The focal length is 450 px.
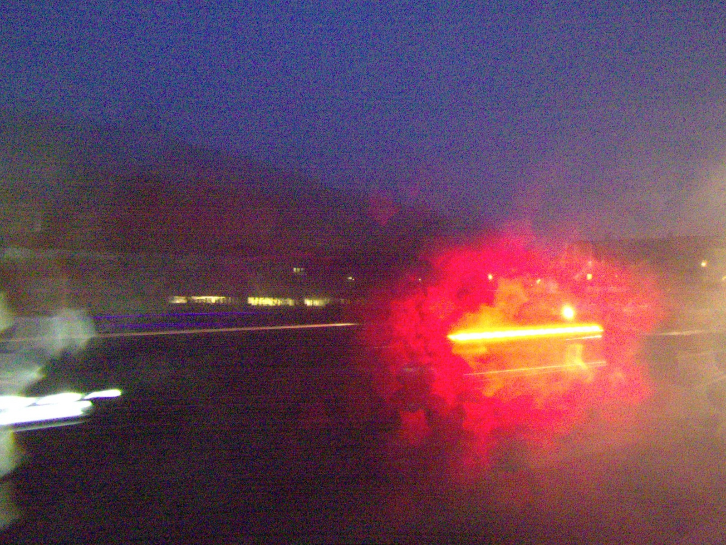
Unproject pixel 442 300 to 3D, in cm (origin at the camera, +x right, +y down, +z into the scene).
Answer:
(59, 20, 326)

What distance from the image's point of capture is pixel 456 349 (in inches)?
115

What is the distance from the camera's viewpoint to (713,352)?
364 inches

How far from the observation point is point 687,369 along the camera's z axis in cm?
721

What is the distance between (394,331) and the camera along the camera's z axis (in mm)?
2576

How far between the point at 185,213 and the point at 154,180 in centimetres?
233

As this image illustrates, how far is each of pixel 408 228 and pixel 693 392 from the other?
79.1 feet

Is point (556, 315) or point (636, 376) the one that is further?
point (636, 376)

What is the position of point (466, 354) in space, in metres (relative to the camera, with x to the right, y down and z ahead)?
(0.70, 0.53, 3.00)

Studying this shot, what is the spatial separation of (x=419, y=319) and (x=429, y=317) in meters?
0.57

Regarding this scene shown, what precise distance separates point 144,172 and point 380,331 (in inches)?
902

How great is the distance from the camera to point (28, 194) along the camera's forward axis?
28.4 meters

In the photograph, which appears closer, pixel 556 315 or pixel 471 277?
pixel 471 277

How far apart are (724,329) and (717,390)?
907 centimetres

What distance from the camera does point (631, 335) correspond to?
1079 cm

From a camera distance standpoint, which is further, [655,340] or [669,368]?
[655,340]

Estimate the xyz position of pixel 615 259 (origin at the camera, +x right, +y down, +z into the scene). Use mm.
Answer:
(24992, -1240, 43860)

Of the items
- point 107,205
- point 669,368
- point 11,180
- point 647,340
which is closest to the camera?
point 669,368

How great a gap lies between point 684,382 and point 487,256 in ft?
16.3

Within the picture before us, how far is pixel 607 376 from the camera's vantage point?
420 cm

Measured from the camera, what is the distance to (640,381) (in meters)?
4.56

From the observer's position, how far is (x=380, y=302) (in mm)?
2690

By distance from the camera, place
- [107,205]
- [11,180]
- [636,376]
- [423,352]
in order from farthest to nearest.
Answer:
[11,180] > [107,205] > [636,376] > [423,352]
